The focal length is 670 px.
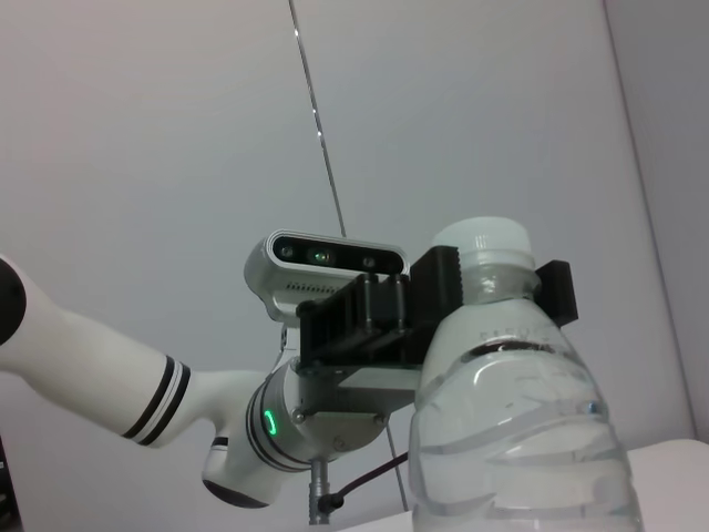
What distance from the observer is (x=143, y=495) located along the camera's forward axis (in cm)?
72.9

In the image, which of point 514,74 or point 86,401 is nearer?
point 86,401

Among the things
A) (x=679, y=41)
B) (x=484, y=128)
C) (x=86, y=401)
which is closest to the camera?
(x=86, y=401)

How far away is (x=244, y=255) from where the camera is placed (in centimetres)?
74.0

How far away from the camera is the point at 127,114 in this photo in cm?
71.8

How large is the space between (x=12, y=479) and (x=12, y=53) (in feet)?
1.45

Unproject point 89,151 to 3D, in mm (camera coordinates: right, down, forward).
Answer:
(-287, -123, 712)

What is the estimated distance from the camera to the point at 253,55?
29.01 inches

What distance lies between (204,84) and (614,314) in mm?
540

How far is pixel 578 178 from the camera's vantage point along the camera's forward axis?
0.80 metres

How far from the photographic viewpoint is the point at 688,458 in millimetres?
728

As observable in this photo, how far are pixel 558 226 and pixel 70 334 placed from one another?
0.58 meters

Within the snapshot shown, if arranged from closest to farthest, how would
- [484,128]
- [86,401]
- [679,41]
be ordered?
[86,401], [679,41], [484,128]

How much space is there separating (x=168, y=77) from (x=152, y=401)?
0.44 metres

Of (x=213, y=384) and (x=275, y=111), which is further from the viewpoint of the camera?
(x=275, y=111)

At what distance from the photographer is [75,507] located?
28.32 inches

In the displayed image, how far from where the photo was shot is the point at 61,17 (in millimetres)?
706

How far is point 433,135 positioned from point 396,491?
16.12 inches

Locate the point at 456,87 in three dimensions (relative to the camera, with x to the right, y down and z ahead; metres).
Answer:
(0.109, -0.209, 0.774)

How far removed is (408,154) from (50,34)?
1.307 feet

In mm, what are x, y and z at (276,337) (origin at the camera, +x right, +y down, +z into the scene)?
(-95, 77, 745)

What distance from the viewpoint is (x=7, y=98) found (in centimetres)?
69.8

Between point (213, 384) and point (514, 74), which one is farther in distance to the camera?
point (514, 74)
